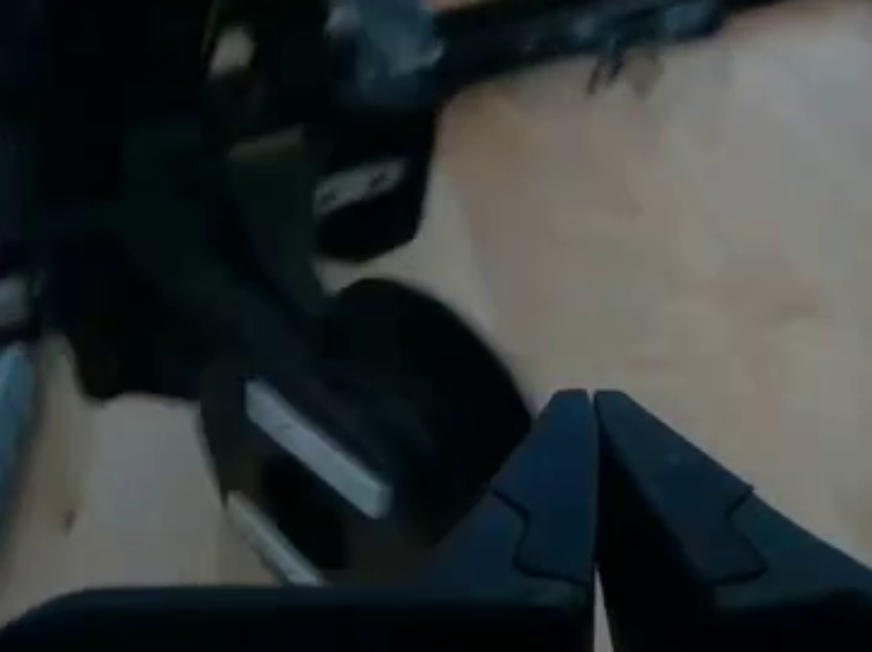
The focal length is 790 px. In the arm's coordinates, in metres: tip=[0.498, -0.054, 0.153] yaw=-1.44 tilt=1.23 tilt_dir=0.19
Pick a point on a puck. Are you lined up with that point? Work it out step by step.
Puck: pixel (390, 433)
Where the gripper would land if lowered vertically: below the picture
Offset right in the picture ~ -0.035 m
Offset up in the picture ~ 0.017 m
Picture right, in the arm's axes = (cos(yaw), sin(yaw)) = (cos(-1.44), sin(-1.44)) = (0.130, -0.991)
Picture up, in the arm's axes = (-sin(yaw), cos(yaw)) = (0.991, 0.130)
Move = offset right * picture right + offset up * picture up = -0.035 * (0.130, -0.991) + 0.017 * (0.991, 0.130) = (0.012, 0.037) m
Target = tip + move = (0.498, -0.054) + (0.012, 0.037) = (0.510, -0.017) m
Distance to move = sqrt(0.012**2 + 0.037**2) = 0.039 m
Lined up (within 0.02 m)? 0.039 >= 0.02, so no
